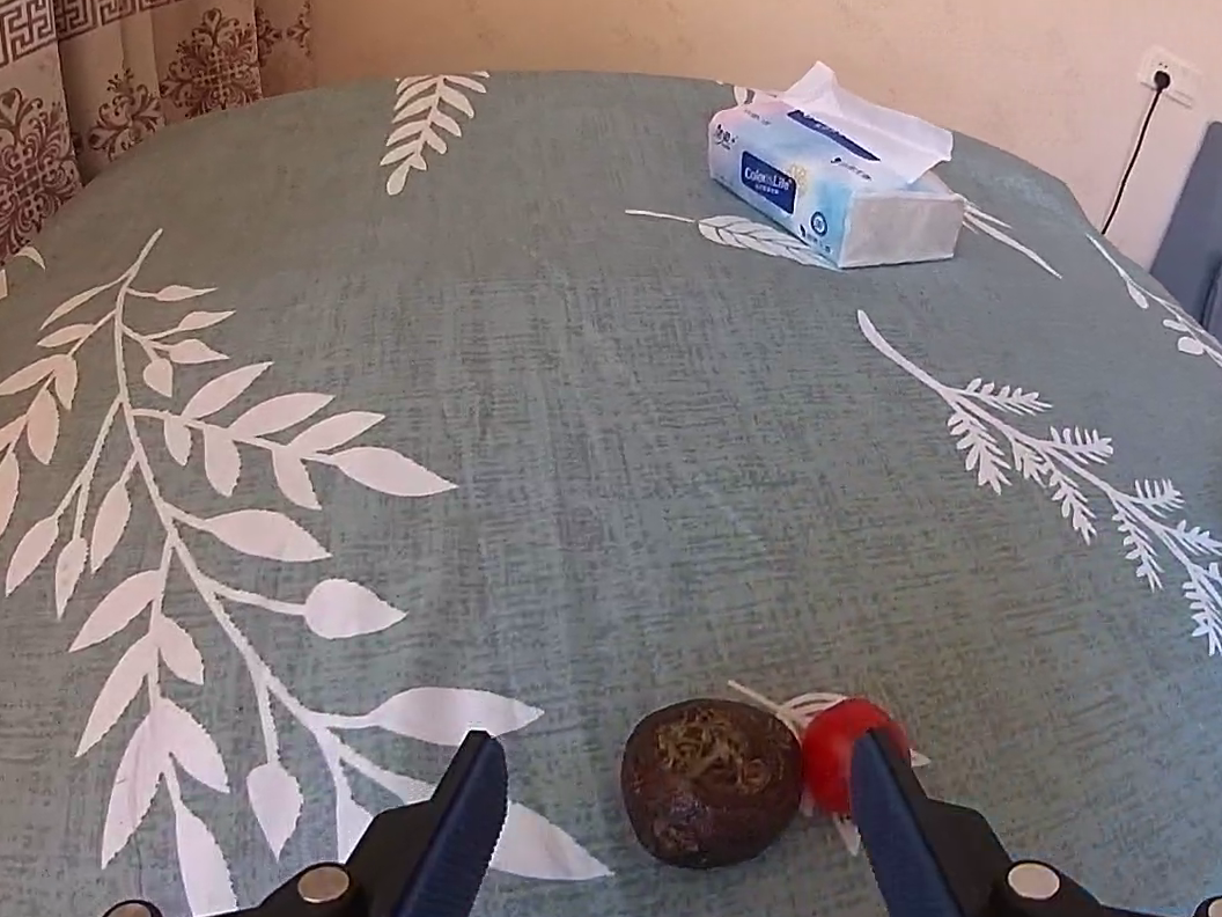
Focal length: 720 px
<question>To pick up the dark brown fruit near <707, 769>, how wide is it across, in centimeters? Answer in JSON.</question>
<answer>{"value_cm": 3.8}</answer>
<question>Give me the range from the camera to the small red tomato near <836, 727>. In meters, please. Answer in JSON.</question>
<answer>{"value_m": 0.151}</answer>
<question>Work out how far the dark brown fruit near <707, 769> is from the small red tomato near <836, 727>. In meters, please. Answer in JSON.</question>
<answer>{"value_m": 0.032}</answer>
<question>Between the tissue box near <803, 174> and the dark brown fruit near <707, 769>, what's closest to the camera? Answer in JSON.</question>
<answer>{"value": "dark brown fruit"}</answer>
